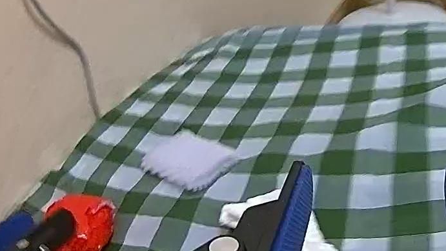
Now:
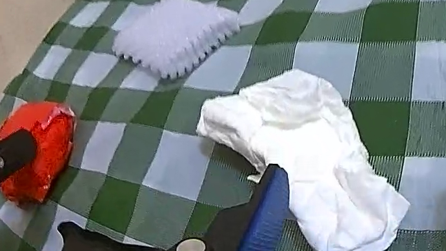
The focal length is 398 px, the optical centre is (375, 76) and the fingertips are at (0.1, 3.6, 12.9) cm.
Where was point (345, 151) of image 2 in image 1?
[310, 233]
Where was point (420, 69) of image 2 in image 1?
[354, 190]
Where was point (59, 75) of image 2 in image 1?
[94, 177]
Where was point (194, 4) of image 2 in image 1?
[201, 140]
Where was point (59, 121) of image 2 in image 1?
[104, 210]
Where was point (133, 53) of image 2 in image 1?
[159, 171]
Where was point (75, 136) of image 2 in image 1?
[115, 222]
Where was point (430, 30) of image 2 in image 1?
[361, 167]
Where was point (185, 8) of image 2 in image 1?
[195, 142]
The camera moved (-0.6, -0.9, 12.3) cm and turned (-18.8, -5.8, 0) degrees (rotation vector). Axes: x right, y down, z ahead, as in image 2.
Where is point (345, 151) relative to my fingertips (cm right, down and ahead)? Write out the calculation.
In image 1: (310, 233)
Lens distortion: too large to triangulate
Depth: about 13.8 cm
Right of the camera = (x - centre x) * depth / focal length = (345 - 375) * 13.8 / 398 = -1.0 cm
Down from the camera = (y - centre y) * depth / focal length = (151 - 76) * 13.8 / 398 = 2.6 cm
From the fingertips = (right, down, depth) - fingertips = (-1.0, 2.6, 13.8) - (0.1, 3.6, 12.9) = (-1.1, -1.0, 0.9) cm
Between the fingers? maybe
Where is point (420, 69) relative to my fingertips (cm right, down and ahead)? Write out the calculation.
In image 1: (354, 190)
Lens distortion: too large to triangulate
Depth: about 17.5 cm
Right of the camera = (x - centre x) * depth / focal length = (420 - 375) * 17.5 / 398 = 2.0 cm
Down from the camera = (y - centre y) * depth / focal length = (69 - 76) * 17.5 / 398 = -0.3 cm
From the fingertips = (right, down, depth) - fingertips = (2.0, -0.3, 17.5) - (0.1, 3.6, 12.9) = (1.9, -3.9, 4.6) cm
Between the fingers? no
